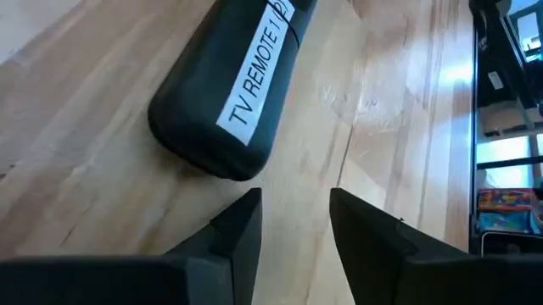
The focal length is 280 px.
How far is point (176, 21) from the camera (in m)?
0.111
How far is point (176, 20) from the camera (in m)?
0.111
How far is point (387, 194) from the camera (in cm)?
18.8
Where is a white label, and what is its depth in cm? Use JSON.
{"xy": [242, 110], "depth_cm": 9.2}
